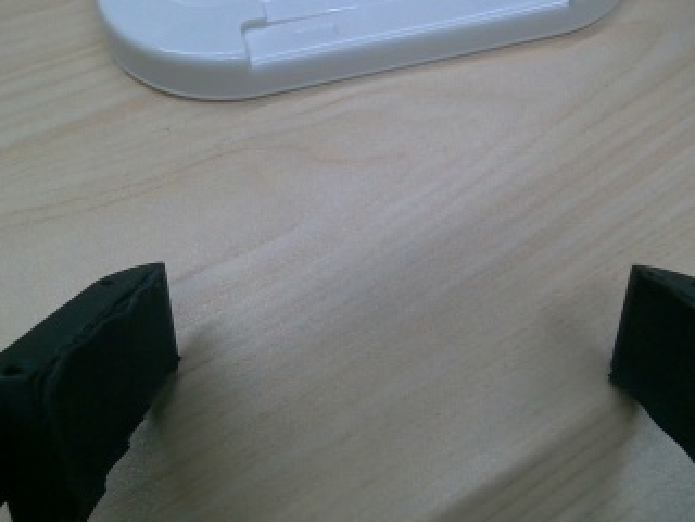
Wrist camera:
Estimate, in the real 3D scene, the distance from point column 253, row 425 to point column 424, row 66. Give it in centimetres. Leave out the unit.
10.8
What is the depth value of point column 661, row 181 (centimetres)? Leave out the unit.
11.9
what is distance between point column 661, row 181 and point column 127, row 175
Give it in centimetres. Leave out the unit.
13.7
Which has more distance from the camera: point column 183, row 177 or point column 253, row 425?
point column 183, row 177
Which is farther from the spot the photo was taken from, point column 424, row 66 or point column 585, row 336?
point column 424, row 66
